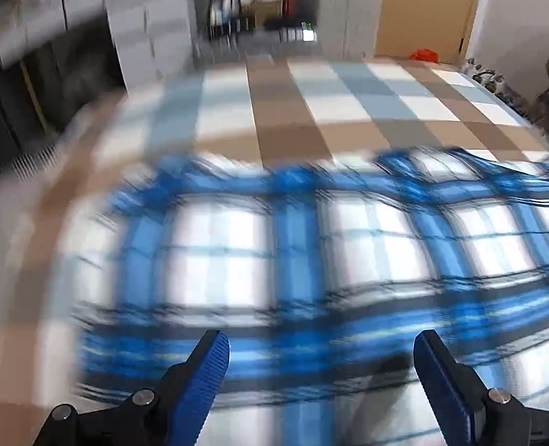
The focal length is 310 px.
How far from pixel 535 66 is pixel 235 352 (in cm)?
204.4

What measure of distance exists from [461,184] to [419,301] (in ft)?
0.425

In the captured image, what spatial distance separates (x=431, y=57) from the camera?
145.2cm

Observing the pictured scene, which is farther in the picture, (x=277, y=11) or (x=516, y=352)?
(x=277, y=11)

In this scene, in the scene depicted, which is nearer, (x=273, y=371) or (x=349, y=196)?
(x=273, y=371)

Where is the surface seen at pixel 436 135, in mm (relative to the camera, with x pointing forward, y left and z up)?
(315, -184, 107)

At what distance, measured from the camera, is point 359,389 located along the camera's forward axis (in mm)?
137

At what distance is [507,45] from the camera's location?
51.44 inches

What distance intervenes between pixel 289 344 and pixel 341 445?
6.2 cm

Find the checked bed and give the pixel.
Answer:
(371, 109)

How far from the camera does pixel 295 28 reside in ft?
3.377

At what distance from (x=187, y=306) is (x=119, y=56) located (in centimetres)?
139.2

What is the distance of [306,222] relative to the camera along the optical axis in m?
0.213

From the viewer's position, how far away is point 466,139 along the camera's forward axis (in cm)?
31.2

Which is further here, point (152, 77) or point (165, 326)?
point (152, 77)

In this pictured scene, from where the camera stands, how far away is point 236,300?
7.06 inches

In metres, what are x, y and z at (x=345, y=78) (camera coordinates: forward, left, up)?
(0.430, -0.100, 0.225)

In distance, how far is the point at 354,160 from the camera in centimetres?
27.1
